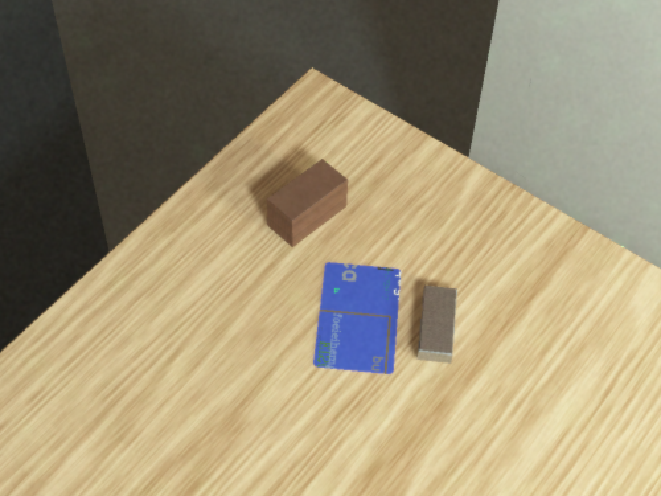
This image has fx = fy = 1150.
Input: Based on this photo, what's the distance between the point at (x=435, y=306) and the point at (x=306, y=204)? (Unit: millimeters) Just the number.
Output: 116
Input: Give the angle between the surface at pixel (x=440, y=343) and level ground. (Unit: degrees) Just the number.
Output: 0
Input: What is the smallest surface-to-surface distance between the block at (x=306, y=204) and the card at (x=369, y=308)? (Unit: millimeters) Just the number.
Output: 27
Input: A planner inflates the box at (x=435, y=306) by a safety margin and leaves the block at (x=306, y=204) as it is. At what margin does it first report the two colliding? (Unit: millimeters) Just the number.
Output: 91
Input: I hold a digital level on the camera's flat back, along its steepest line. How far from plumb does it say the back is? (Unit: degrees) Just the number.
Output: 54
